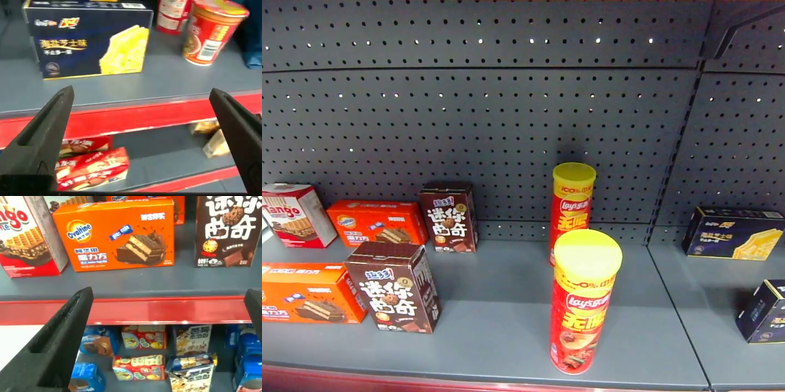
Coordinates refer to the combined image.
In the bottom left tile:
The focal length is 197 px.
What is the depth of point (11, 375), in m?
0.068
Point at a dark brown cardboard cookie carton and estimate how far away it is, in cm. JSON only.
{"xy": [231, 229], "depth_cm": 27.8}
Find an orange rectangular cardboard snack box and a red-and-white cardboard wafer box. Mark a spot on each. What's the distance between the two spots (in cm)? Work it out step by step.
Orange rectangular cardboard snack box: at (114, 232), depth ≈ 29.4 cm
Red-and-white cardboard wafer box: at (16, 234), depth ≈ 29.9 cm
Offset in the image plane ≈ 15.2 cm
Depth offset = 29.9 - 29.4 = 0.5 cm
Straight-line distance = √(offset in the image plane² + depth offset²) = √(15.2² + 0.5²) = 15.2 cm
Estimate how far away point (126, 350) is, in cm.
69.6
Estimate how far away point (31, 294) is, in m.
0.318
